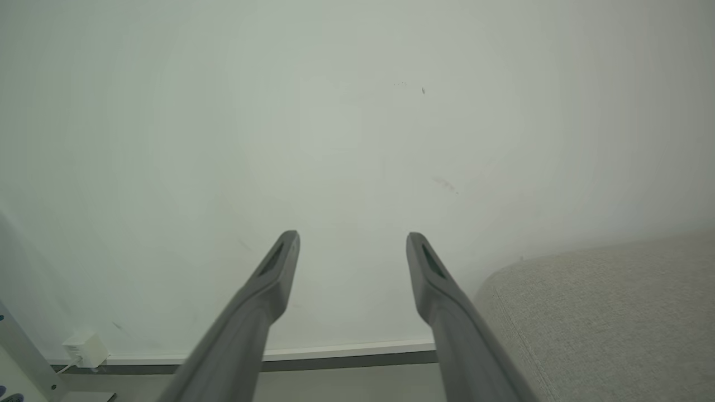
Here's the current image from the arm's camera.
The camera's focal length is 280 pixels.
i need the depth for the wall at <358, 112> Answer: 46 centimetres.
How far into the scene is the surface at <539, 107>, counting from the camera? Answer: 43 centimetres.
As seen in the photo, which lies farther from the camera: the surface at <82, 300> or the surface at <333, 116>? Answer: The surface at <82, 300>.
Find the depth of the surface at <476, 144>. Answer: 46 centimetres.
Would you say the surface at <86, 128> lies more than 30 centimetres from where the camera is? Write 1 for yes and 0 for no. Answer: 1
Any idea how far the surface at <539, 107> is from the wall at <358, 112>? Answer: 29 centimetres.
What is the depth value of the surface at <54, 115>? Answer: 52 centimetres.
